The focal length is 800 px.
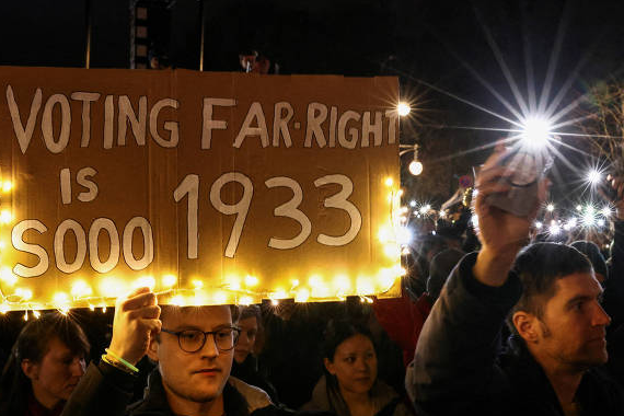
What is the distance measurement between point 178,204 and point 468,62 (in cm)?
2822

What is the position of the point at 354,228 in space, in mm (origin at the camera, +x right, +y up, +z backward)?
(180, -86, -3410)

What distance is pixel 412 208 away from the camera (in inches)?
1124

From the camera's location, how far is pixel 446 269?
278 inches

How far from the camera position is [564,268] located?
2.90 meters

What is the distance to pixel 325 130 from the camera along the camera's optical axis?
343 centimetres

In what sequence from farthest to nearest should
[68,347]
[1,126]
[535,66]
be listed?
1. [535,66]
2. [68,347]
3. [1,126]

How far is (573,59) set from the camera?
2823 centimetres

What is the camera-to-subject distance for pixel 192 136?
3296 millimetres

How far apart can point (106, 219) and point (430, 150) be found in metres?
28.6

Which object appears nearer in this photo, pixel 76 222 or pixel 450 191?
pixel 76 222

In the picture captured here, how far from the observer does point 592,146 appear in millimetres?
25826

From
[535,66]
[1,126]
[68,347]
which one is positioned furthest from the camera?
[535,66]

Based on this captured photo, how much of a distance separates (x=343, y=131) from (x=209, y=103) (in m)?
0.58

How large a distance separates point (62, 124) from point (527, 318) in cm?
195

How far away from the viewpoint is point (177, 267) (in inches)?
127

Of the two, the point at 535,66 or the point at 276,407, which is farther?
the point at 535,66

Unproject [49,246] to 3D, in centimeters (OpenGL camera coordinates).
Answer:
(-102, -15, -312)

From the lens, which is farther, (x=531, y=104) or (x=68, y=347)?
(x=531, y=104)

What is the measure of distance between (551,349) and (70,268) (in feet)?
6.03

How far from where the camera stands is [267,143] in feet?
11.1

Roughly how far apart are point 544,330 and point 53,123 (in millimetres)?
2044

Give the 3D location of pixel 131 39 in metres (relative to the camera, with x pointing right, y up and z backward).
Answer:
(-4.70, 4.38, -20.84)
